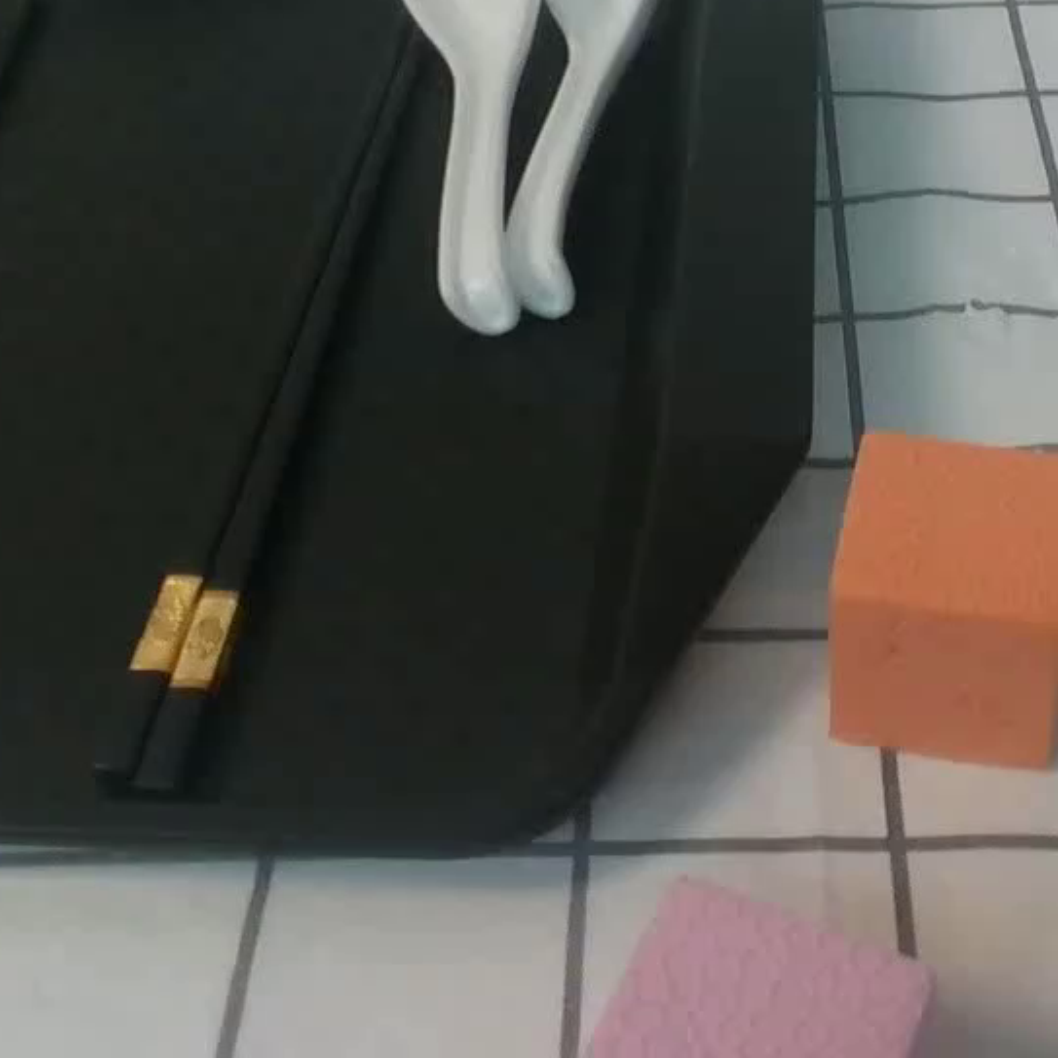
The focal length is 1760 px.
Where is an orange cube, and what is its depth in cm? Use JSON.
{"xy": [951, 589], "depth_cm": 26.4}
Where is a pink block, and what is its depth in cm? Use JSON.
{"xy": [760, 981], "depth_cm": 22.6}
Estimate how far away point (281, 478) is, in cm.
32.8
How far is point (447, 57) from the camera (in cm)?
40.3
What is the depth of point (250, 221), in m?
0.384
